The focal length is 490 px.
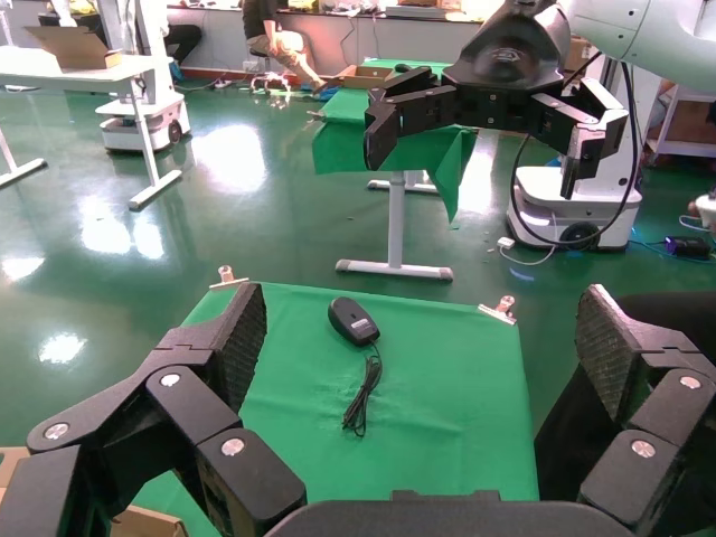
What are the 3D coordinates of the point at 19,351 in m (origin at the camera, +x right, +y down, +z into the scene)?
(-1.357, 0.337, 2.038)

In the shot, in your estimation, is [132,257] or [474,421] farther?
[132,257]

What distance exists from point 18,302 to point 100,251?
0.49 metres

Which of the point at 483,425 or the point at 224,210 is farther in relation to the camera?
the point at 224,210

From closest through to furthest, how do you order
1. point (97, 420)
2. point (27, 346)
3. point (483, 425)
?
point (97, 420), point (483, 425), point (27, 346)

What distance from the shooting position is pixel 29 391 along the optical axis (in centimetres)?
186.6

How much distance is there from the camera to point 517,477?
2.005 ft

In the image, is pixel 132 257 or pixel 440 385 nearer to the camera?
pixel 440 385

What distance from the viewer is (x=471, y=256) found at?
2.58 meters

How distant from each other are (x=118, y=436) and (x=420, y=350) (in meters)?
0.74

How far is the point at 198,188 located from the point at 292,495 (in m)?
3.55

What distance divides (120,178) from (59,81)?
0.81 m

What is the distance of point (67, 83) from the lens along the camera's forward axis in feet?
9.38

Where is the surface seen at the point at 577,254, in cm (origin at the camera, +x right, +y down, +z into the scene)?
(122.2, -7.8, 262.0)

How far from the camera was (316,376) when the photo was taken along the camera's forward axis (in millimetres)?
766

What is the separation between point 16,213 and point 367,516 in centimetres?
363.1

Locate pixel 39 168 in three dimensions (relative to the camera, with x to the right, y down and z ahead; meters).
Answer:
(-2.276, -0.718, 3.642)

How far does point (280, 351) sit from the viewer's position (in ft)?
2.65

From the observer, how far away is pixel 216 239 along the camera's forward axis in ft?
9.23

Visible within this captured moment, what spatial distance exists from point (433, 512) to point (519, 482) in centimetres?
61.7

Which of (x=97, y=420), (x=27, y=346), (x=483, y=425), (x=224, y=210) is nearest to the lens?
(x=97, y=420)

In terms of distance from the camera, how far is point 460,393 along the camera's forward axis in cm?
73.4

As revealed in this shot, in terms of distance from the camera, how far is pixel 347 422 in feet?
2.24
